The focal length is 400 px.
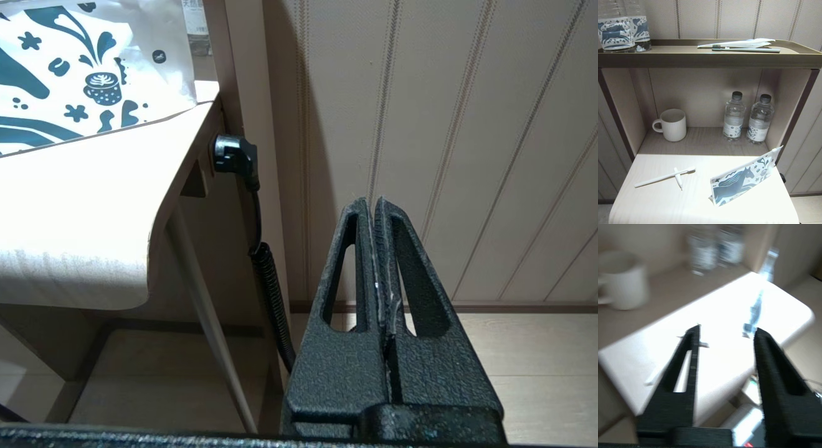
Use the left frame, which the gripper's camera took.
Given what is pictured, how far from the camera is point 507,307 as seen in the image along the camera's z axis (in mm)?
1100

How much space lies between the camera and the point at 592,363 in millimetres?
963

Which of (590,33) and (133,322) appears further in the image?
(133,322)

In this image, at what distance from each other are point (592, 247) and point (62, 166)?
1043 mm

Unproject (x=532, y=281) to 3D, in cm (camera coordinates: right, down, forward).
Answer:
(61.5, 15.0, 100.8)

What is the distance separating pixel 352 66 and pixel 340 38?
4.6cm

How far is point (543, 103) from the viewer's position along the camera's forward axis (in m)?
0.628

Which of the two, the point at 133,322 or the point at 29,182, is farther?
the point at 133,322

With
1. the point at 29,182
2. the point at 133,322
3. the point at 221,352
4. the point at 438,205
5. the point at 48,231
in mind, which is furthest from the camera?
the point at 133,322

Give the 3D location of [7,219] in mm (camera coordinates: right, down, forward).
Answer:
(-195, -3, 289)

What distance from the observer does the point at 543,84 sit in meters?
0.604

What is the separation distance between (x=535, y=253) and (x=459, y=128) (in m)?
0.447

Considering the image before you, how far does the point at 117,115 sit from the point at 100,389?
2.890ft

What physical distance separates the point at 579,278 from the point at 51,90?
1.160 meters

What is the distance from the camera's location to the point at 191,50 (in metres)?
0.403

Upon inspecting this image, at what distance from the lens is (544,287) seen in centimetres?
102.5

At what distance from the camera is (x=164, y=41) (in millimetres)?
365

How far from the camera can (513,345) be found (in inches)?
39.98

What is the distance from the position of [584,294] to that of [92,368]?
51.81 inches

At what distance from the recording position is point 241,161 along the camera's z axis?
1.323 ft

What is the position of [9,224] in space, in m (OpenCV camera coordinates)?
(-0.192, 0.000, 0.286)

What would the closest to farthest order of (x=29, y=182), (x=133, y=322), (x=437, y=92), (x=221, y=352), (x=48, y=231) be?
(x=48, y=231) → (x=29, y=182) → (x=221, y=352) → (x=437, y=92) → (x=133, y=322)

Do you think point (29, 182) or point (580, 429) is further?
point (580, 429)
